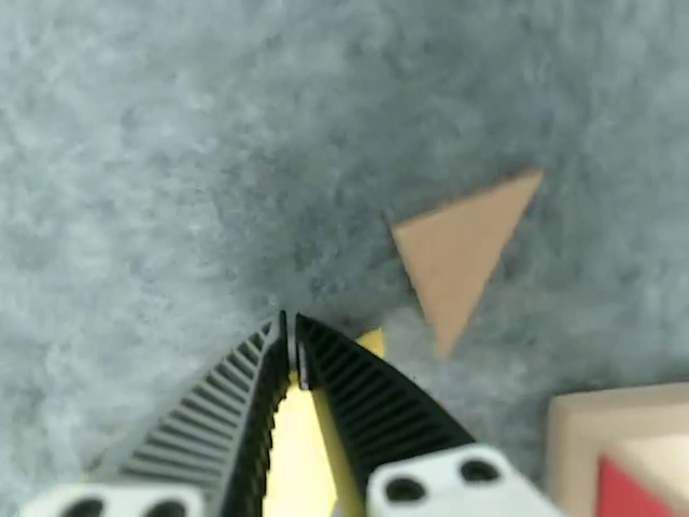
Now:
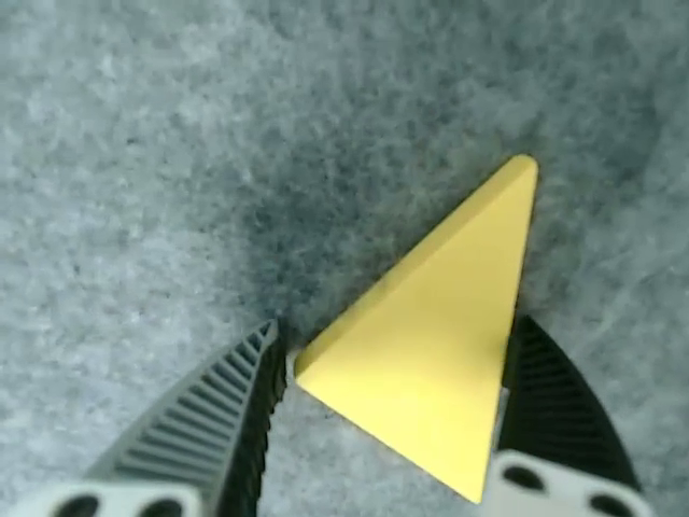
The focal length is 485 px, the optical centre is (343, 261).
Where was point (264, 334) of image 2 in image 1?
on the gripper
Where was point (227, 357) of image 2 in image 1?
on the gripper
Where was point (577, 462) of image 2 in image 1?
on the gripper
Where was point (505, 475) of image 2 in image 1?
on the gripper
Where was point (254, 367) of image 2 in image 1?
on the gripper
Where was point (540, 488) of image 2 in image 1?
on the gripper
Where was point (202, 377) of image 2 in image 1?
on the gripper
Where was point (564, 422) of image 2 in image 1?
on the gripper
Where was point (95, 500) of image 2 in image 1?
on the gripper
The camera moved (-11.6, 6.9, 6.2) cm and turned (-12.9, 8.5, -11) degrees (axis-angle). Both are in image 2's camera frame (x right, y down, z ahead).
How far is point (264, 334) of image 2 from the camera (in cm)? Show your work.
Same point in image 1: it moves with the camera, so can't triangulate
Depth by eye ≈ 11.8 cm
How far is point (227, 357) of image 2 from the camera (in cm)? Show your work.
Same point in image 1: it moves with the camera, so can't triangulate
Depth by eye ≈ 10.5 cm
